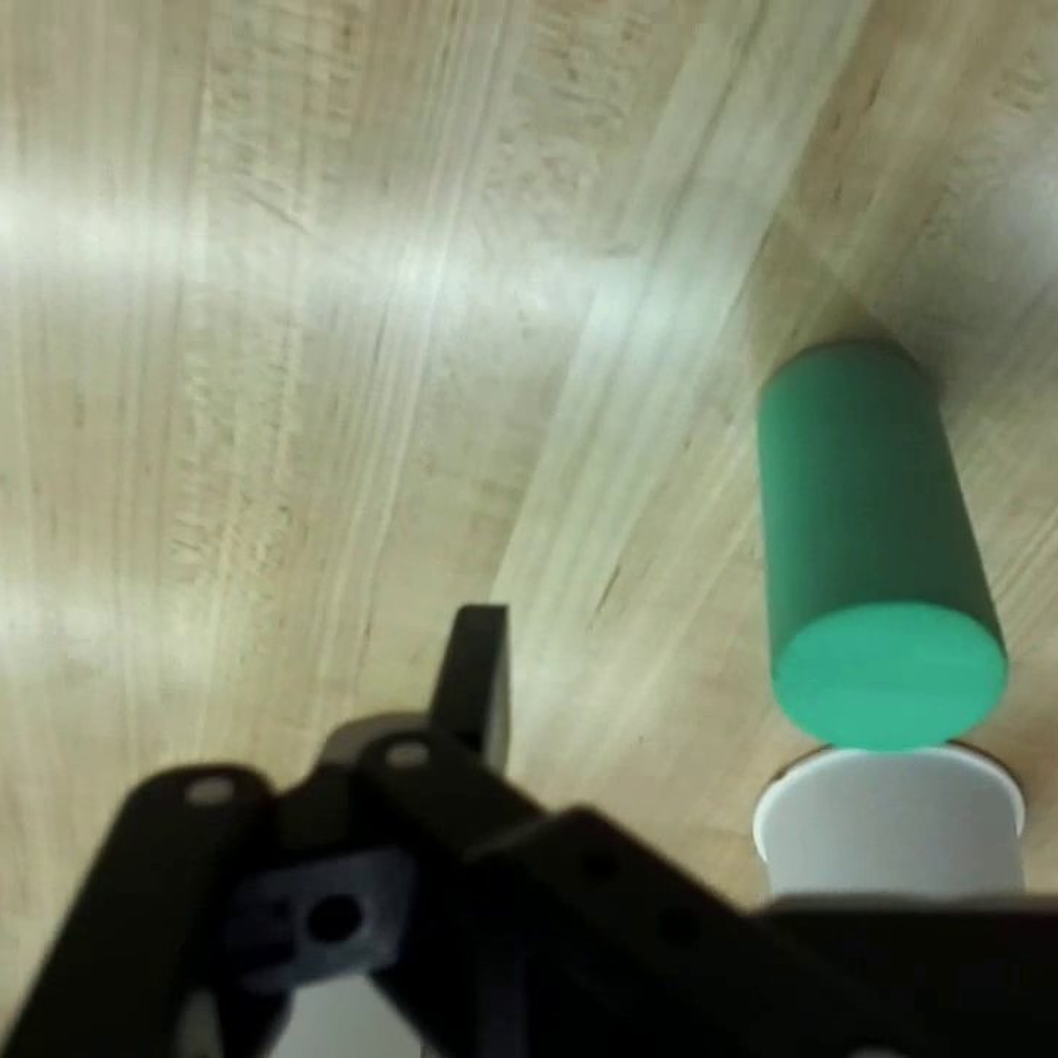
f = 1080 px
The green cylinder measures 34 millimeters across.
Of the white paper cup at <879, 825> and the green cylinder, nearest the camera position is the green cylinder.
